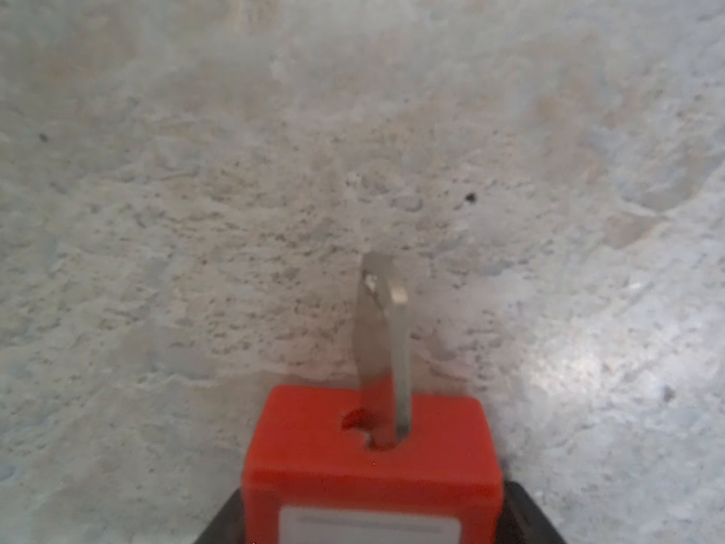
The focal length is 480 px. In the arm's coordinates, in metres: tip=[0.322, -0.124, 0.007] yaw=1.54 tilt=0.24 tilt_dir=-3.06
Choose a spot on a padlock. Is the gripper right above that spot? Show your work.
Padlock: pixel (370, 468)
Where the gripper would land: (373, 512)
Offset right in the picture ≈ -0.001 m
Offset up in the picture ≈ 0.021 m
Picture right, in the arm's axes = (cos(yaw), sin(yaw)) = (cos(1.54), sin(1.54)) = (0.031, 1.000)
Picture up, in the arm's axes = (-sin(yaw), cos(yaw)) = (-1.000, 0.031)
Move = offset right × picture right + offset up × picture up = -0.001 × (0.031, 1.000) + 0.021 × (-1.000, 0.031) = (-0.021, 0.000) m
New position = tip + move = (0.322, -0.124) + (-0.021, 0.000) = (0.301, -0.124) m
Length of the move = √((-0.021)² + 0.000²) = 0.021 m
Lined up (within 0.02 m)? 0.021 ≥ 0.02, so no
